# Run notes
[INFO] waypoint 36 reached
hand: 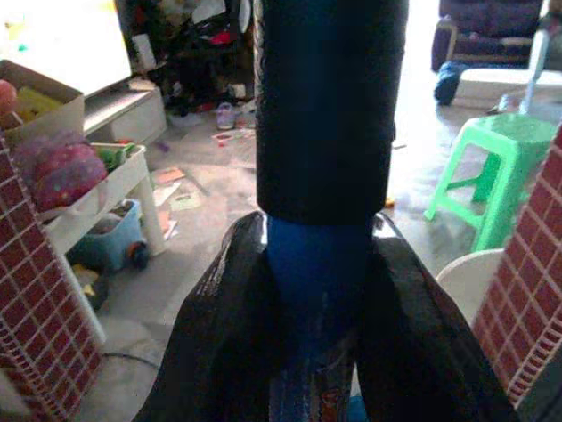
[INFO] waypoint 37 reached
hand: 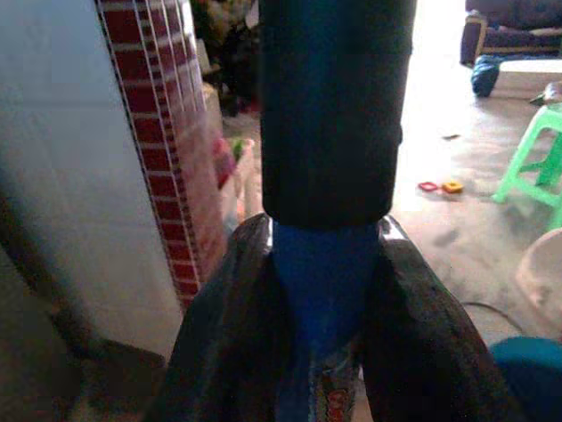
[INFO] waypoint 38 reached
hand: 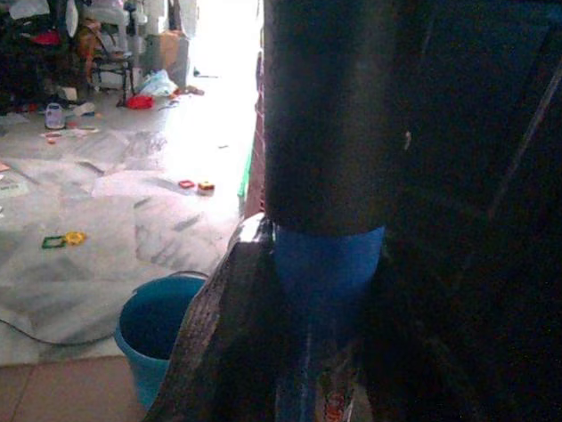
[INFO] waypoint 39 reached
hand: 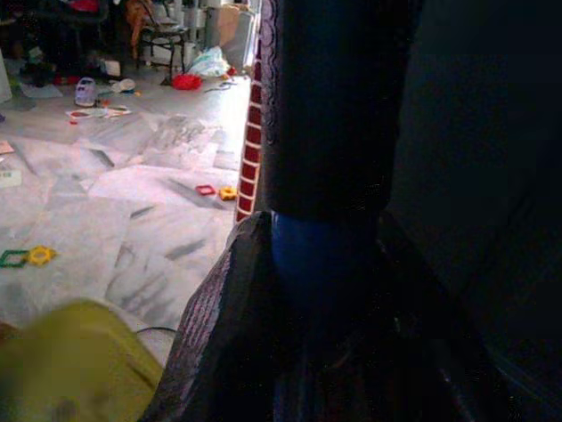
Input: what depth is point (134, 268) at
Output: About 1108 mm
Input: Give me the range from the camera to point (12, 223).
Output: About 1188 mm
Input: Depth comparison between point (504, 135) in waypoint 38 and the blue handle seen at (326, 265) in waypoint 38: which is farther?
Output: Point (504, 135) in waypoint 38
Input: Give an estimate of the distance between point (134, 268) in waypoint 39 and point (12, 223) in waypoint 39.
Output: About 463 mm
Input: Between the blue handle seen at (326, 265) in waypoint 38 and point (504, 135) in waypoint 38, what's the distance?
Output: About 645 mm
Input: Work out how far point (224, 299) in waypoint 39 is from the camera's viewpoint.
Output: About 61 mm
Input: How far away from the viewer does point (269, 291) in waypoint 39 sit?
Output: About 64 mm
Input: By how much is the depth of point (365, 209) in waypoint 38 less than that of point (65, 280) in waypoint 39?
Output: 967 mm
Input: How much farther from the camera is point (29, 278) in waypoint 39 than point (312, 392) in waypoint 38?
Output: 939 mm
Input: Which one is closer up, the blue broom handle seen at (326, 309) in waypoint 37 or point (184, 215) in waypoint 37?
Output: The blue broom handle seen at (326, 309) in waypoint 37
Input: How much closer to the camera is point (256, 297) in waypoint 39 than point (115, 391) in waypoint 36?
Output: 812 mm
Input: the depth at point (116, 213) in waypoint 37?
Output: About 660 mm
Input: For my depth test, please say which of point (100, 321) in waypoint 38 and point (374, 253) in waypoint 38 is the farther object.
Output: Point (100, 321) in waypoint 38
